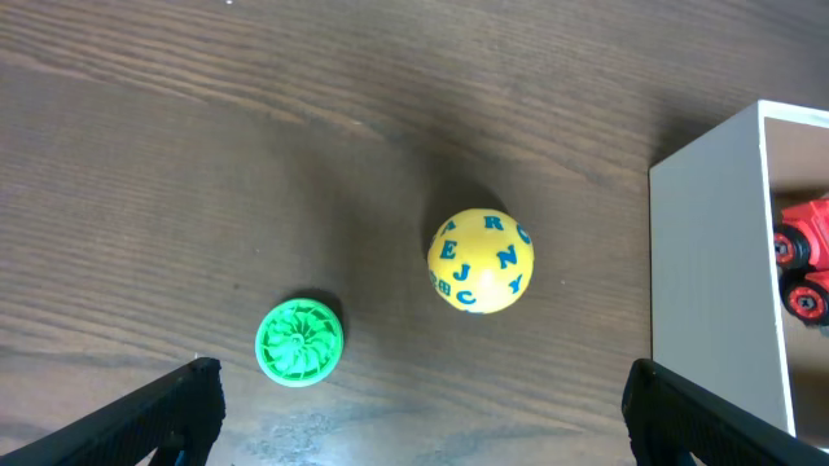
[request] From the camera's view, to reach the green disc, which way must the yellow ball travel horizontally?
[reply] Left
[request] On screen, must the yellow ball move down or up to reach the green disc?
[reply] Down
